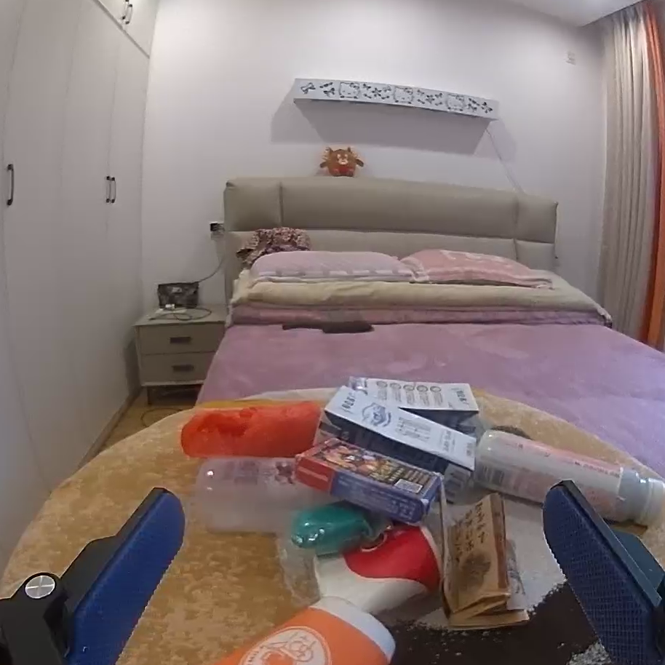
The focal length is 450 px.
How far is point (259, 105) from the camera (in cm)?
214.3
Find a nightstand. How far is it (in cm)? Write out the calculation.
Pixel: (177, 345)
Edge pixels: (180, 311), (186, 385)
Apparent span = sqrt((186 - 180)**2 + (385 - 311)**2) = 74 px
True span ~ 37.4 cm
Distance = focal length * true span / apparent span = 450 * 37.4 / 74 = 227.4 cm
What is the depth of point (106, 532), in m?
0.29
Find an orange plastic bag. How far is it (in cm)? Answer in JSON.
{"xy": [270, 431], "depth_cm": 37.3}
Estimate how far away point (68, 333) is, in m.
1.44
